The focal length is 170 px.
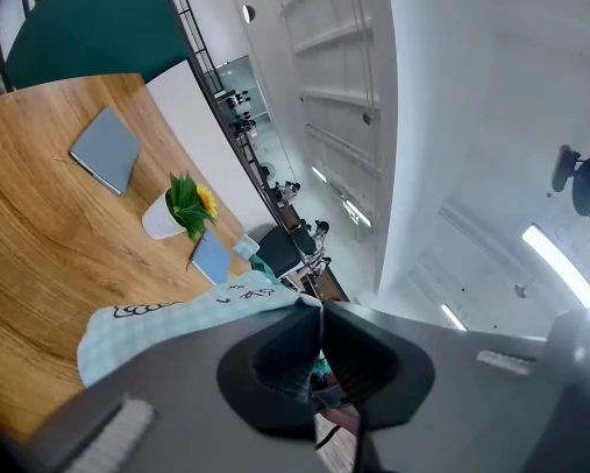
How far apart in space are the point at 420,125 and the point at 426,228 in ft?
7.004

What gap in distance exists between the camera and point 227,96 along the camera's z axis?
4197mm

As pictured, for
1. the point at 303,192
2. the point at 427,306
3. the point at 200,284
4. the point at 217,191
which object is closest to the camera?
the point at 200,284

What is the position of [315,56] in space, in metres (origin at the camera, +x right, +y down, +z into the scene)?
(0.355, -4.429, 3.022)

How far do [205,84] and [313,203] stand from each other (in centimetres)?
472.2

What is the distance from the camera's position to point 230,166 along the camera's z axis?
869 millimetres

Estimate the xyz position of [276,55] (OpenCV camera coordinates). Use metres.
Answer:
(-0.722, -4.945, 3.417)

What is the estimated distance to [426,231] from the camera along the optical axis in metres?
2.668

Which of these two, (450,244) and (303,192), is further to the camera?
(303,192)

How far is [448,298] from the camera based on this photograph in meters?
3.057

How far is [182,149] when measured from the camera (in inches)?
27.55

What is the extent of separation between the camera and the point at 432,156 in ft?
4.717

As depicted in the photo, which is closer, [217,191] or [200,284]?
[200,284]

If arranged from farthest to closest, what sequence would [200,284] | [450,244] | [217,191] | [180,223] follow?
[450,244] → [217,191] → [200,284] → [180,223]

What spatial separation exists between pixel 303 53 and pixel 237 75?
1.990 metres

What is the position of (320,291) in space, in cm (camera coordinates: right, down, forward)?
(63.7, 144.4, 446.8)

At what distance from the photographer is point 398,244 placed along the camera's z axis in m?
2.546

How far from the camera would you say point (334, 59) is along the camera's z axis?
2.622 metres

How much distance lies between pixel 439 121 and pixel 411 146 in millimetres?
445

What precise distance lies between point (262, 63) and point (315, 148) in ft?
9.944

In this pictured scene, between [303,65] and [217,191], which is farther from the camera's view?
[303,65]

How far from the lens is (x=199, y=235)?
2.004 ft

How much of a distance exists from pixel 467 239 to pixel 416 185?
1.562 metres
